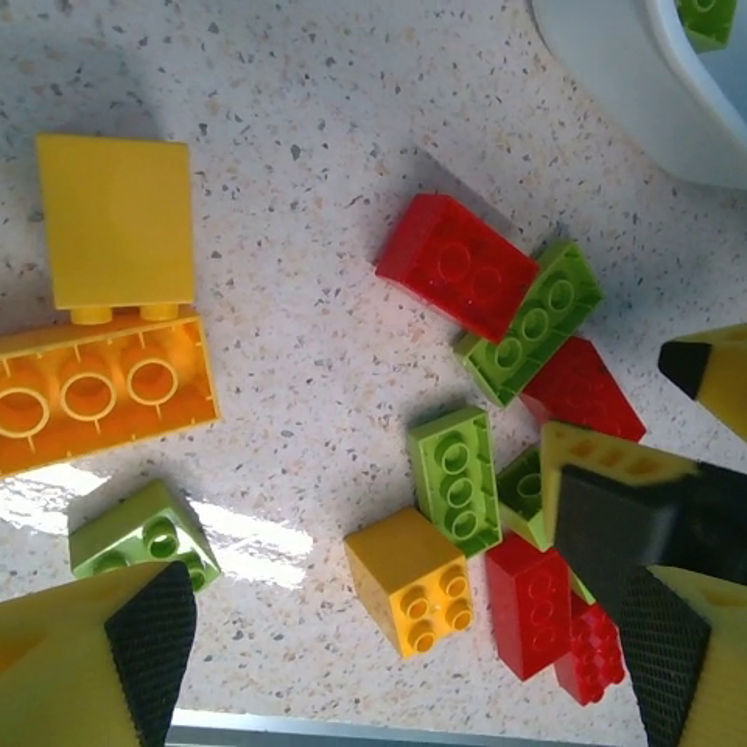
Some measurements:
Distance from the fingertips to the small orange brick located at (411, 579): 4.8 in.
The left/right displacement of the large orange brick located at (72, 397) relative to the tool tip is 3.4 in to the left.
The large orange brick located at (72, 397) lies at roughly 6.1 in from the camera.
